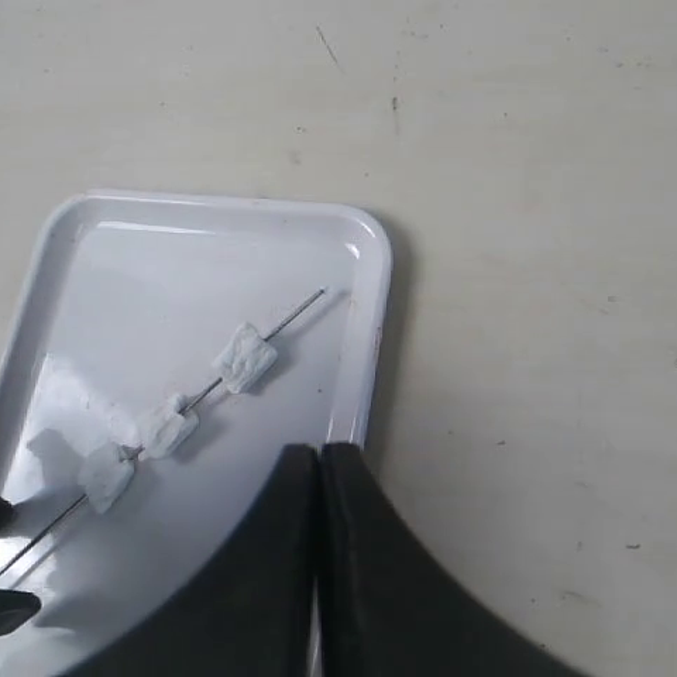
Query: Would a sideways shift to the camera's right take the gripper away from or toward the metal skewer at pixel <202, 395>?
Result: away from
Query: To look directly at the metal skewer at pixel <202, 395>, should a person sharing the camera's viewpoint turn left or right?
Result: left
